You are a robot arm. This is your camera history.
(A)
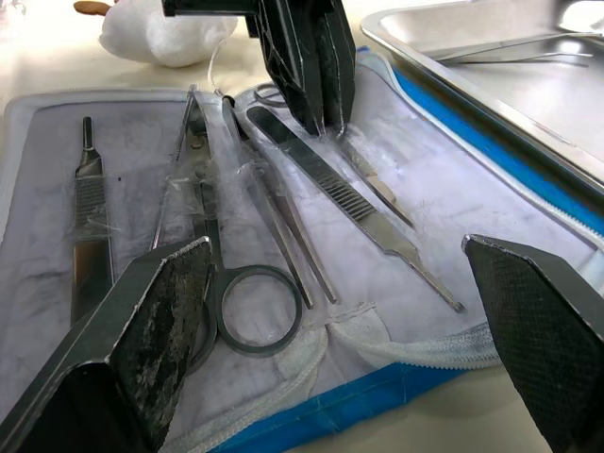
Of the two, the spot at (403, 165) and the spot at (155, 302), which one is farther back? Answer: the spot at (403, 165)
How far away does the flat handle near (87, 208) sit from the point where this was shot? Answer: 0.126 meters
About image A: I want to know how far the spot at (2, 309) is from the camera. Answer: 0.101 meters
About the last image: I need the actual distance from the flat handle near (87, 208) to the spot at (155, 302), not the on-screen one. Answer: 0.078 meters
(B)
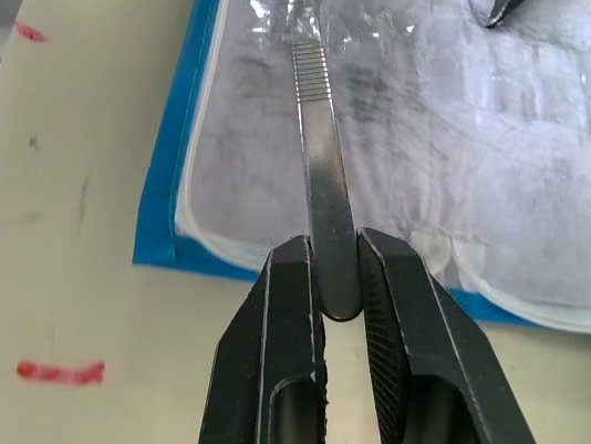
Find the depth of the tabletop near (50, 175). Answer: 0.125 meters
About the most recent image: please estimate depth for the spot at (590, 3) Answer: 0.177 meters
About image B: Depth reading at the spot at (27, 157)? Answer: 0.125 meters
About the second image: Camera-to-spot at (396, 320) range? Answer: 0.067 meters
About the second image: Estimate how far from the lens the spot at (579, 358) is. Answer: 0.147 meters
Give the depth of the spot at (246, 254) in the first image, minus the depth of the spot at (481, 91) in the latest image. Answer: -0.037 meters
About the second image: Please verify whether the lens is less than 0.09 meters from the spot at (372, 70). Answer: no
